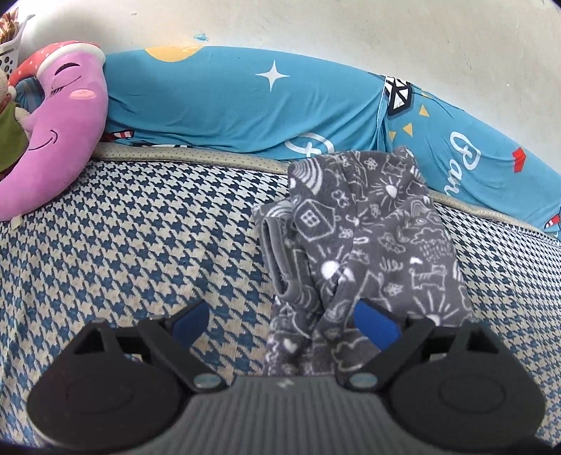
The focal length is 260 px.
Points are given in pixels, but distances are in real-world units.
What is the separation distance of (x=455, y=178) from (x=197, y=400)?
0.520m

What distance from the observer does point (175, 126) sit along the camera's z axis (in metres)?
0.393

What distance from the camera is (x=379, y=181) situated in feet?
0.971

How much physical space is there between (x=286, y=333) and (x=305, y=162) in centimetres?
16.9

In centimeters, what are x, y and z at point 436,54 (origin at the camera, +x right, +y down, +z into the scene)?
(30.3, -34.7, 36.8)

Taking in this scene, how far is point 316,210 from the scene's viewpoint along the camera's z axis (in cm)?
23.8

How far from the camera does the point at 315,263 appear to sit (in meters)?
0.209

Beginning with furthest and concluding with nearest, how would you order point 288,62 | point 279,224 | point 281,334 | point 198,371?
point 288,62, point 279,224, point 281,334, point 198,371

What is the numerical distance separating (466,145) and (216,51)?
0.467m

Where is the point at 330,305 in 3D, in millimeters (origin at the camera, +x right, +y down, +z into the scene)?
(35, 54, 176)

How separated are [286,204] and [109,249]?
19.9 cm

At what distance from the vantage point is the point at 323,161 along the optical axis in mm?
273

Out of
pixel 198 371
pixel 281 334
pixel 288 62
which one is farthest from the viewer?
pixel 288 62

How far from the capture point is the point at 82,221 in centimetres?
25.9

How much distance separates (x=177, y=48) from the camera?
351 millimetres

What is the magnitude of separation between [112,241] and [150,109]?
25.1cm

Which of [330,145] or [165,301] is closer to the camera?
[165,301]

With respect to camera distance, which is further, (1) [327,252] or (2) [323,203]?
(2) [323,203]

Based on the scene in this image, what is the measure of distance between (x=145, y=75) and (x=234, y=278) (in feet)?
1.223

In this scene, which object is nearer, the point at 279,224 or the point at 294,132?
the point at 279,224

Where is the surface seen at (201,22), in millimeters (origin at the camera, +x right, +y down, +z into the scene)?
(-148, -388, 368)

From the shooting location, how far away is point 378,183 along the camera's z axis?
293mm

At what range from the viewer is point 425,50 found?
0.368 m
